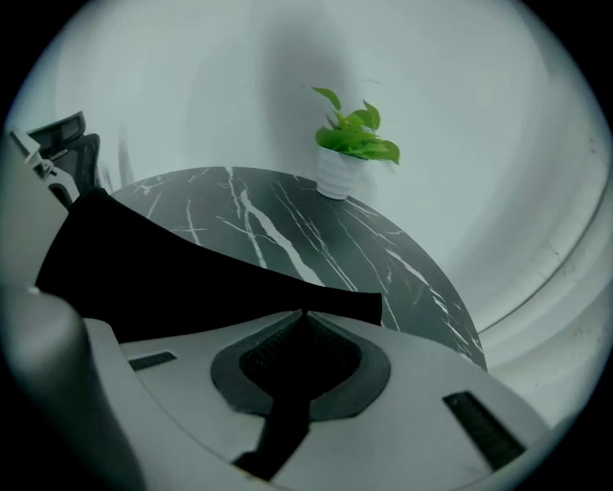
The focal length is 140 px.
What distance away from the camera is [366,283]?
152mm

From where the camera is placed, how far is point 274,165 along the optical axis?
38.4 centimetres

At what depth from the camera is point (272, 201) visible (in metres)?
0.249

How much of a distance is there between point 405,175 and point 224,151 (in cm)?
52.9

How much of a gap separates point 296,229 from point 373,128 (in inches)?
11.06

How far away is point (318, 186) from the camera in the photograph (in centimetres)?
31.9

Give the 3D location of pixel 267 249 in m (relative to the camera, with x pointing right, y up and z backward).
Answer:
(-0.043, -0.007, -0.161)

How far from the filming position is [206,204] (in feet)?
0.675

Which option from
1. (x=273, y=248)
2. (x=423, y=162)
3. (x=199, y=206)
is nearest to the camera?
(x=273, y=248)

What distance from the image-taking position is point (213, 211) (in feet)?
0.642

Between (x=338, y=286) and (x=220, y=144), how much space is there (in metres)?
0.506

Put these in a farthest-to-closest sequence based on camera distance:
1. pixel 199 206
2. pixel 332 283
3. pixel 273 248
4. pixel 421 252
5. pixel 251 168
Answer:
1. pixel 251 168
2. pixel 421 252
3. pixel 199 206
4. pixel 273 248
5. pixel 332 283

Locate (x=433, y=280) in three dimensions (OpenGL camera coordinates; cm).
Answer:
(19.5, -5.6, -17.4)

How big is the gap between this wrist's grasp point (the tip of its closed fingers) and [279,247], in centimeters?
8.2

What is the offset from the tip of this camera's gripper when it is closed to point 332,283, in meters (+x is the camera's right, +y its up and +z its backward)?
(0.035, 0.012, -0.038)

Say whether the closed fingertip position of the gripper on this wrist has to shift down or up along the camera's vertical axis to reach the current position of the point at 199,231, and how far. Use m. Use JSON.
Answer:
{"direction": "up", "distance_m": 0.068}

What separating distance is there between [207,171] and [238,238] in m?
0.315

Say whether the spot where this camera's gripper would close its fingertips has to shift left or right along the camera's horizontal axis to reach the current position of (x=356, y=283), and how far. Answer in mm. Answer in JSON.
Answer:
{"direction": "right", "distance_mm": 63}

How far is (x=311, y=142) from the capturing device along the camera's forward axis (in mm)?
327

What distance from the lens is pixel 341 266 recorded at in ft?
0.540

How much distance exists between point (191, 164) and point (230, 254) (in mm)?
531

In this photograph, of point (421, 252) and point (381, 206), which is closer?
point (421, 252)

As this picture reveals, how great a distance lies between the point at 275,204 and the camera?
0.798 feet

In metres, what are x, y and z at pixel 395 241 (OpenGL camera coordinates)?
(0.159, 0.004, -0.233)

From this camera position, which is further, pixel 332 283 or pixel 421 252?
pixel 421 252

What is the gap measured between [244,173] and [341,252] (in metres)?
0.333

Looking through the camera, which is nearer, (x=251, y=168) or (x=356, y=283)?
(x=356, y=283)
